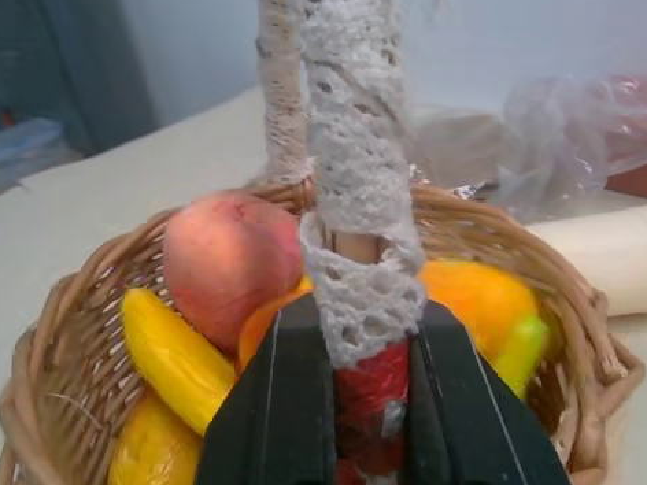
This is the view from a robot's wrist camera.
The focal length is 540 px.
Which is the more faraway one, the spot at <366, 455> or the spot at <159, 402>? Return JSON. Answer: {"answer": "spot at <159, 402>"}
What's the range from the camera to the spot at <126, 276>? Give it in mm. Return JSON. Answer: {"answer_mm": 248}
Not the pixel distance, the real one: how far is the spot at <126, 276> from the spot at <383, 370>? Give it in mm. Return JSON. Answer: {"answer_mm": 204}
